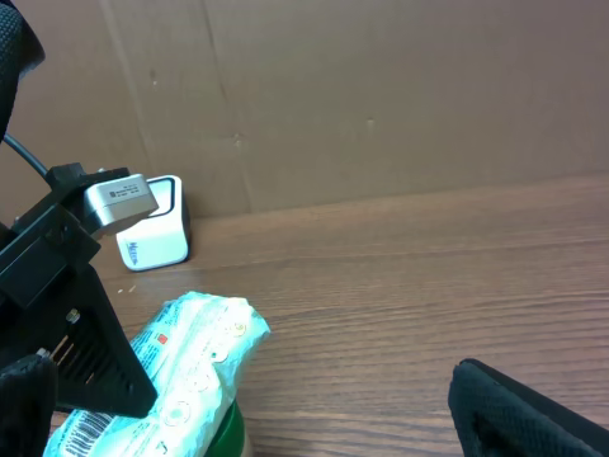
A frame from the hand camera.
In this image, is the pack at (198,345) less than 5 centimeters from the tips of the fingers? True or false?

false

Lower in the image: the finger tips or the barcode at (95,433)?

the barcode at (95,433)

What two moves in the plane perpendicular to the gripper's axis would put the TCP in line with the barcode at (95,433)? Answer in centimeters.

7.2 centimeters to the left, 9.0 centimeters down

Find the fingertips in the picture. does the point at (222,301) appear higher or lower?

higher

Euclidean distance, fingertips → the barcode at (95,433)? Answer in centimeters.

about 12.8 centimeters

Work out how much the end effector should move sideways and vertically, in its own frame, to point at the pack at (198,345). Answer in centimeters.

2.8 centimeters to the left, 6.6 centimeters down

